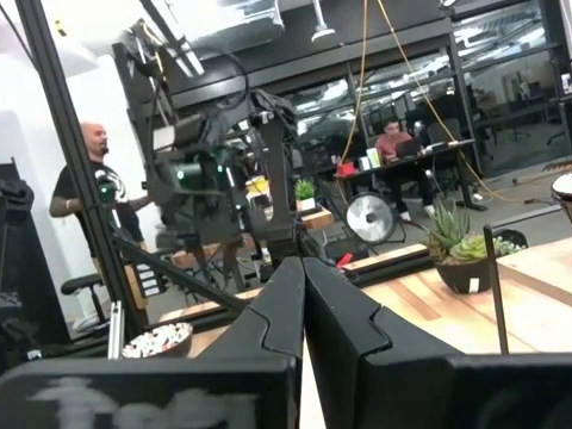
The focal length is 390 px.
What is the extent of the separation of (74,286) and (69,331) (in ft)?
1.60

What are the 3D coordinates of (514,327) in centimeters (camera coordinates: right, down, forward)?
(29.5, 14.6, 50.9)

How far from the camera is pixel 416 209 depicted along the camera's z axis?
4590 mm

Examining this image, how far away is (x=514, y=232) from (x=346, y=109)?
12.596 feet

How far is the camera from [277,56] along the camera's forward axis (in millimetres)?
4345

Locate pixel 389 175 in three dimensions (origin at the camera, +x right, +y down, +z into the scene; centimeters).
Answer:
(118.1, -44.5, 451.5)

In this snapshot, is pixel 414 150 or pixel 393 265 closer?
pixel 393 265

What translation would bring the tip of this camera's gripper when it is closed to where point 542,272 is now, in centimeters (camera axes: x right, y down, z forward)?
(18.7, 2.5, 18.8)

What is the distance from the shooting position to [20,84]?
11.361 ft

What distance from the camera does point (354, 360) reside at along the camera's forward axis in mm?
65

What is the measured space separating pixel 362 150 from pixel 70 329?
3.50m

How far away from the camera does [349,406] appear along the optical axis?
7.0 centimetres

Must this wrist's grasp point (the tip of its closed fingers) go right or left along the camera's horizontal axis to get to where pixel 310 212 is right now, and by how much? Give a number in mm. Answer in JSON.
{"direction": "right", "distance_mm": 115}

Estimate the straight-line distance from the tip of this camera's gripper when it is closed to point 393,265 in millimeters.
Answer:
761

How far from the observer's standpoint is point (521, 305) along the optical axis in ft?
1.83

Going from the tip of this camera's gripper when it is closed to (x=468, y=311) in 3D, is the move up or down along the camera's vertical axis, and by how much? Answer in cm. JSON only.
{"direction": "down", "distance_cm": 12.5}

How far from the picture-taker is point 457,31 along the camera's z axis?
14.310 feet

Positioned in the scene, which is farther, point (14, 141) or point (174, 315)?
point (14, 141)

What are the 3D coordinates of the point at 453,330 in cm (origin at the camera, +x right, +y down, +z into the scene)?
(23.0, 16.0, 54.1)

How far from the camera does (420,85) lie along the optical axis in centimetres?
440.3

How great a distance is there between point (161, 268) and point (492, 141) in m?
4.63

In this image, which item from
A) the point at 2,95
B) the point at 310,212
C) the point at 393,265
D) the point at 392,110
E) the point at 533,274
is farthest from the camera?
the point at 392,110

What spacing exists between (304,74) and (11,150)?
119.56 inches

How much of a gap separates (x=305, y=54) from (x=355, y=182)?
155.2 centimetres

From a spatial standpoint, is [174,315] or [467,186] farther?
[467,186]

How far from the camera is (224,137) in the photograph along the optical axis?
0.63m

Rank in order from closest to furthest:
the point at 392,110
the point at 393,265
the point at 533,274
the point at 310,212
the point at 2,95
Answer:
the point at 533,274 → the point at 393,265 → the point at 310,212 → the point at 2,95 → the point at 392,110
